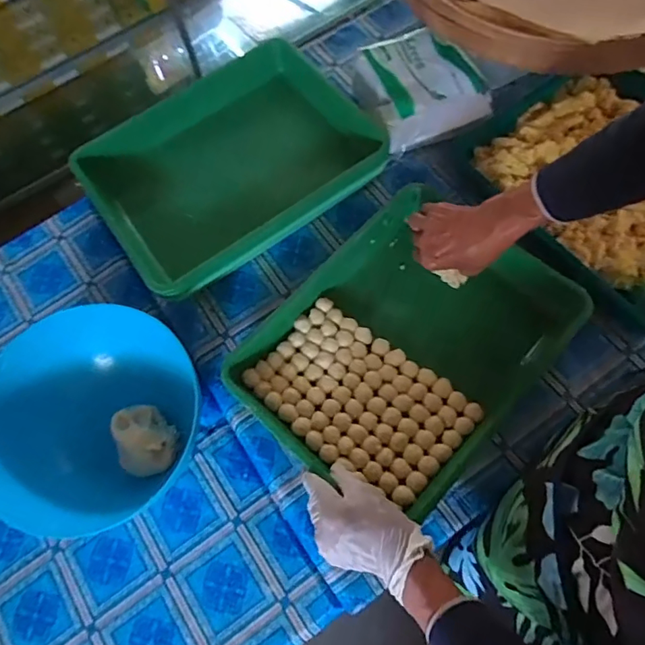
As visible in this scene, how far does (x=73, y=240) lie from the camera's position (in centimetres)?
72.0

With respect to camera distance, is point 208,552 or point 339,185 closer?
point 208,552

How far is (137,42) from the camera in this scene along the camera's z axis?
1254mm

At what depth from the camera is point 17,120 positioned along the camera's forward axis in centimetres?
122.1

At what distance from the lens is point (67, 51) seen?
1201 mm

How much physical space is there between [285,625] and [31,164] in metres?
1.277

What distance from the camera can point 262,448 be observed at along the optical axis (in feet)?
1.832

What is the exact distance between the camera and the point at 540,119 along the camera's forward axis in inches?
25.62

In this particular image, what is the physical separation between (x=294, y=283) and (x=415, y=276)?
0.511 ft

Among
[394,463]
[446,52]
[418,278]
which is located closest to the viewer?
[394,463]

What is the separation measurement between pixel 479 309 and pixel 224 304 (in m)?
0.319

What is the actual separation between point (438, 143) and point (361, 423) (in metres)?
0.402

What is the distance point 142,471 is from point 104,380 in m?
0.124

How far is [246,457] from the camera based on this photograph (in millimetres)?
591

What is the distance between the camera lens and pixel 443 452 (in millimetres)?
528

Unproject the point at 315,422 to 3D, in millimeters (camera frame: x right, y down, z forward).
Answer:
(-8, 112, 552)

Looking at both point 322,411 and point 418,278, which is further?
point 418,278

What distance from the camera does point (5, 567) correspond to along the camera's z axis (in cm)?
56.1

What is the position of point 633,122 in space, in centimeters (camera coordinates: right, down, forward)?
(24.5, -15.8, 38.6)

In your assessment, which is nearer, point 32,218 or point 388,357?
point 388,357

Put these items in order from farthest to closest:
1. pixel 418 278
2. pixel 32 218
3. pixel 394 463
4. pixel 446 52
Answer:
pixel 32 218 > pixel 446 52 > pixel 418 278 > pixel 394 463

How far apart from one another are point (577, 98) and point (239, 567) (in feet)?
2.352

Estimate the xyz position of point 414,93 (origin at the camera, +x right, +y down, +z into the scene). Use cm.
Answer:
(12.6, -31.3, 66.9)
